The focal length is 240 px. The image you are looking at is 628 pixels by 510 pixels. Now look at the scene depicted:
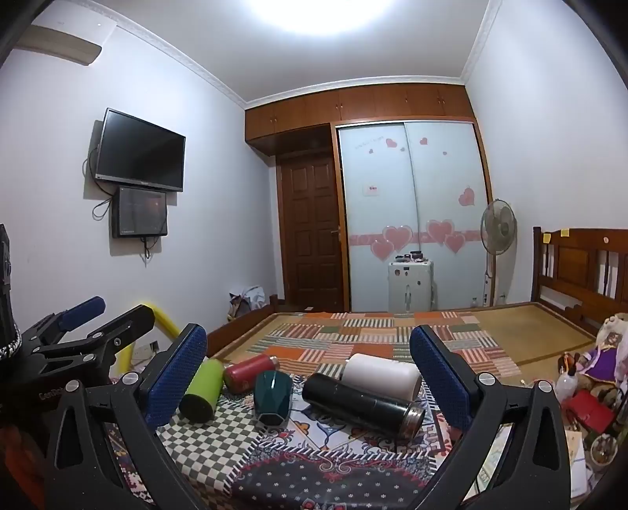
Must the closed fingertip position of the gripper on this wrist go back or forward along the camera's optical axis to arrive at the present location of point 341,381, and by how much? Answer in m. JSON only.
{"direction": "forward", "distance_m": 0.243}

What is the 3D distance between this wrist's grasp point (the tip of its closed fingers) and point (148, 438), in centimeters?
9.8

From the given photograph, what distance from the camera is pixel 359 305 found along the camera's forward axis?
2334mm

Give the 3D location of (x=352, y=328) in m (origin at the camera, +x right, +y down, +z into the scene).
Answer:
(0.249, 0.371, 1.269)

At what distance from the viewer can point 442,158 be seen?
193.4cm

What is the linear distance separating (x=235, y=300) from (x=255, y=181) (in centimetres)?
143.8

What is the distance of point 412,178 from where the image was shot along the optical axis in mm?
2062

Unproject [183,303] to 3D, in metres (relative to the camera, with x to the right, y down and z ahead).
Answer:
(-0.897, 0.311, 1.584)

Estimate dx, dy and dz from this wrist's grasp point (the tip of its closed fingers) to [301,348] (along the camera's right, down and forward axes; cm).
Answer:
(-2.7, 37.2, 95.0)

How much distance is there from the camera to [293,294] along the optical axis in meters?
3.17

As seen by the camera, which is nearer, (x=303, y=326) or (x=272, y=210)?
(x=303, y=326)

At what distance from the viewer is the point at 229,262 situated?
2.22m

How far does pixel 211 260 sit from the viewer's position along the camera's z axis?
194.7 cm

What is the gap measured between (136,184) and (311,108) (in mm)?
1936

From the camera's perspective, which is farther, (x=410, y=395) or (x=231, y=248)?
(x=231, y=248)

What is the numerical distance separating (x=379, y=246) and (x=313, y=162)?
145.4cm

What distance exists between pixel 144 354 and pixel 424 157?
2.79m

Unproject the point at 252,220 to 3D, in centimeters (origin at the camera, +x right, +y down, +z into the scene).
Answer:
(-61.3, -44.4, 265.9)

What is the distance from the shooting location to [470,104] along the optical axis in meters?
1.72

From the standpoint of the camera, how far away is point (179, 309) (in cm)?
154.3

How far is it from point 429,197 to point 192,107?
2.29m

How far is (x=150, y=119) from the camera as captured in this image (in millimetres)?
1205

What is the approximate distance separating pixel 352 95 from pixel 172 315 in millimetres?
2606

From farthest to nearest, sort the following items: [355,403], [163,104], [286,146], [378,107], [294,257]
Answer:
[294,257] > [286,146] > [378,107] > [163,104] > [355,403]

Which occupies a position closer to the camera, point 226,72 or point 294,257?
point 226,72

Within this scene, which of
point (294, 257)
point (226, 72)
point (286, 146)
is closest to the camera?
point (226, 72)

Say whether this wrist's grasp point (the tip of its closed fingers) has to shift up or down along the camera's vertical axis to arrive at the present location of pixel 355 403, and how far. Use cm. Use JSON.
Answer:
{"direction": "down", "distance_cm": 17.8}
